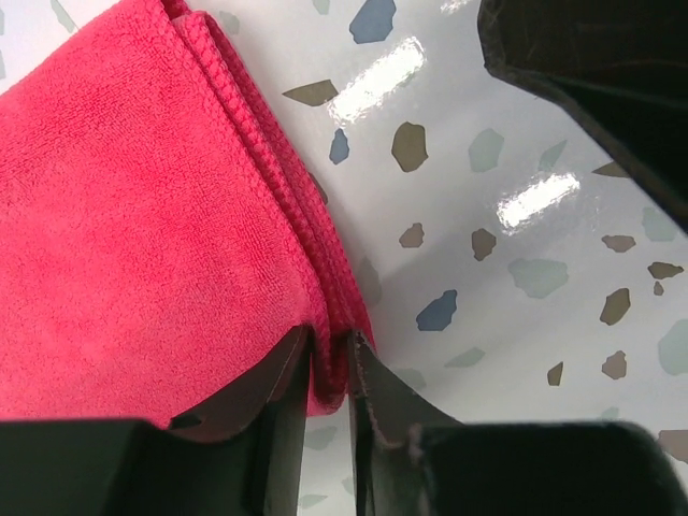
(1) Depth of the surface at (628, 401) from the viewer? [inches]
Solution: 6.0 inches from the camera.
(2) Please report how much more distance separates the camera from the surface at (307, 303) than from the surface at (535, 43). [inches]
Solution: Just about 2.9 inches.
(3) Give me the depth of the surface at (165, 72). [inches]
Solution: It's about 5.1 inches away.
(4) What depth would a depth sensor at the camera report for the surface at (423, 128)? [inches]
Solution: The depth is 5.5 inches.
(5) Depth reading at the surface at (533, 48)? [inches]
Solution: The depth is 2.7 inches.
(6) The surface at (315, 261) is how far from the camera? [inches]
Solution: Its depth is about 5.5 inches.
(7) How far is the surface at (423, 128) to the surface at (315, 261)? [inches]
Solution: Roughly 2.2 inches.
